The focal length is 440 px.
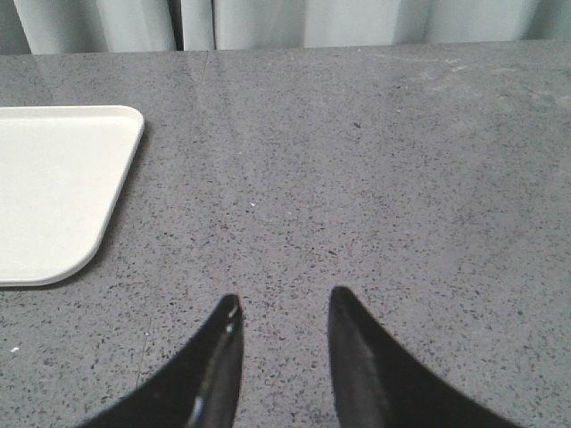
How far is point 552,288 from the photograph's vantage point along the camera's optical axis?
29.4 cm

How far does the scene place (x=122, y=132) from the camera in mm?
433

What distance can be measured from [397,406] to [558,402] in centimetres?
23.2

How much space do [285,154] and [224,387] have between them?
1.108 feet

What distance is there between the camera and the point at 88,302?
0.953 ft

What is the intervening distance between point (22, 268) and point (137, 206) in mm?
91

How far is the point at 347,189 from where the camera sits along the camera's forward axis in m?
0.371

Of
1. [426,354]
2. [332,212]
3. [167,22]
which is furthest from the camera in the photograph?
[167,22]

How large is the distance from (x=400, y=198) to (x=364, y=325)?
28.5 centimetres

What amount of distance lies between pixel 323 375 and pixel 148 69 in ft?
1.434

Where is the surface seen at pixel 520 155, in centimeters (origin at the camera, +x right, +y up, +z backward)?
(21.6, 4.4, -40.3)

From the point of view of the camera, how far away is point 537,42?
588 millimetres

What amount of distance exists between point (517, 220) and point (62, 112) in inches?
16.97

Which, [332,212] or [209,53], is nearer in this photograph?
[332,212]

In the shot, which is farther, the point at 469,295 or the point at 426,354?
the point at 469,295

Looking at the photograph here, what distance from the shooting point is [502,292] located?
0.960ft

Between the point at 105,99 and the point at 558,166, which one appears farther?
the point at 105,99

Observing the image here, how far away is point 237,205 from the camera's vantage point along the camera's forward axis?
359mm

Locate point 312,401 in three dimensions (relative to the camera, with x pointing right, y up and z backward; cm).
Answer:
(1.6, -10.8, -24.1)

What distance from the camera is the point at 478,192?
1.205 ft

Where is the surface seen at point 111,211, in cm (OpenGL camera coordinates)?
(-13.2, -0.6, -34.2)

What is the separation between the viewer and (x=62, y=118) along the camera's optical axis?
0.451 m

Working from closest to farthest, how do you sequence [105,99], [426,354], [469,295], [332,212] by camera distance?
1. [426,354]
2. [469,295]
3. [332,212]
4. [105,99]
